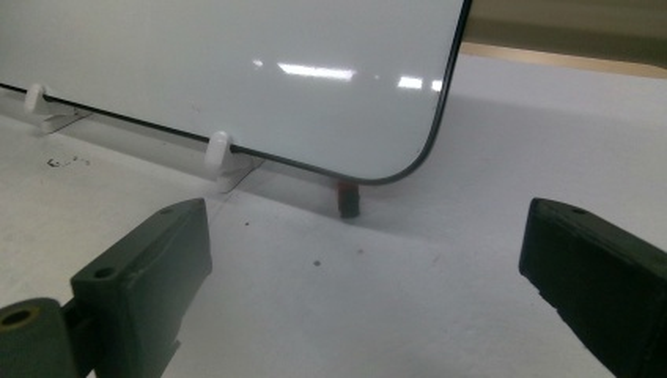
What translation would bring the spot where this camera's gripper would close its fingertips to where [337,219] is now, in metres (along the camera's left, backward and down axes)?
(0.006, -0.079, 0.011)

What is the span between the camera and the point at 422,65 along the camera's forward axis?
165 millimetres

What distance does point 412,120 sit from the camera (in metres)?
0.166

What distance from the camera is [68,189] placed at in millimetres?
210

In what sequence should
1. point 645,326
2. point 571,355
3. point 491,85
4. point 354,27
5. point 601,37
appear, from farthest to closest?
point 601,37
point 491,85
point 354,27
point 571,355
point 645,326

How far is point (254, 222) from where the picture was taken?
0.623 feet

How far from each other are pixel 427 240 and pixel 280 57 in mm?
126

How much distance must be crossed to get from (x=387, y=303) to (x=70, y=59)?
27.0cm

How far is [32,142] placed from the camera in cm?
25.0

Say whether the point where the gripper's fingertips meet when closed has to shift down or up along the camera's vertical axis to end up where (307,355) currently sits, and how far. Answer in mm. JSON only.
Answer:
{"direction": "down", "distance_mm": 61}

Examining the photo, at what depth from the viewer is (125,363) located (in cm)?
6.2

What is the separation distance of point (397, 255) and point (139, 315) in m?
0.129

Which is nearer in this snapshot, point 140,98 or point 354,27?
point 354,27

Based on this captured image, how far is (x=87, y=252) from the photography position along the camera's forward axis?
0.175 meters

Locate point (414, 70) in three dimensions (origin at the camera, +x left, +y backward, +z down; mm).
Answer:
(-40, -166, -58)

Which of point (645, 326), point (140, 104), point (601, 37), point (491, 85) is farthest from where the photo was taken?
point (601, 37)

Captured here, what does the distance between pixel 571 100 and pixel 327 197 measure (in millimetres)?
232

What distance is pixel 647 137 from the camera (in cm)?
24.3

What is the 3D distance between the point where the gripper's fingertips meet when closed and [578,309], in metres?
0.062

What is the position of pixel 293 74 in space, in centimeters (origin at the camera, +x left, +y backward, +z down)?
(2.1, -18.5, -6.2)

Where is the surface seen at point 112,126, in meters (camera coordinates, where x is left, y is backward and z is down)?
(0.171, -0.264, -0.048)

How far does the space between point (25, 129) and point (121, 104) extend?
0.354 ft

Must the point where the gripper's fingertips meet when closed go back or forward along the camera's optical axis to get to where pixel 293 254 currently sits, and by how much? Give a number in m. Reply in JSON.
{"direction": "forward", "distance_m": 0.062}

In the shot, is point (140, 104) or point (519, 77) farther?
point (519, 77)

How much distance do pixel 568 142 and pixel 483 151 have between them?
0.064 meters

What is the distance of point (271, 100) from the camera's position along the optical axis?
189 millimetres
